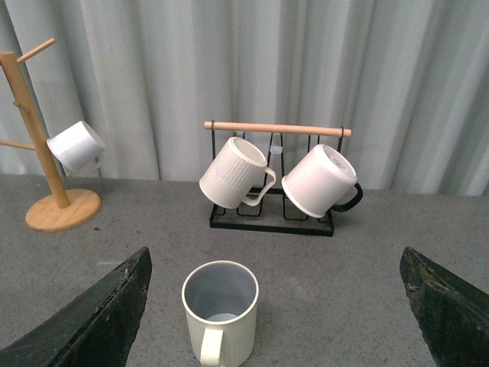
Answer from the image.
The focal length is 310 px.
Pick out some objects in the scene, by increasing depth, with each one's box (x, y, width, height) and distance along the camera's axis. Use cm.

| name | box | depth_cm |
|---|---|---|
| white mug | [182, 261, 77, 106] | 38.8 |
| white mug | [282, 145, 81, 73] | 46.5 |
| white mug | [199, 137, 77, 72] | 48.4 |
| white mug | [47, 121, 58, 50] | 51.9 |
| wooden mug tree | [0, 38, 102, 194] | 58.2 |
| black metal dish rack | [209, 122, 125, 114] | 59.6 |

